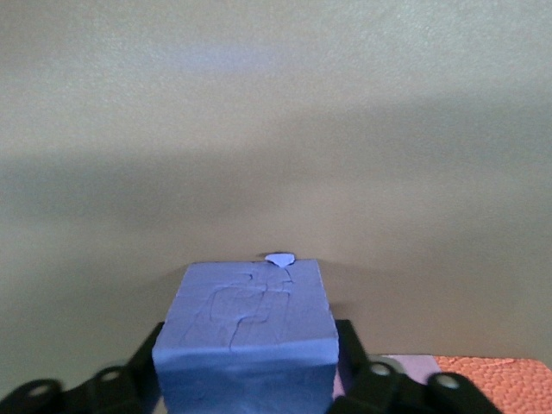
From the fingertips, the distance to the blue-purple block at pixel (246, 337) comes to 5.2 cm.
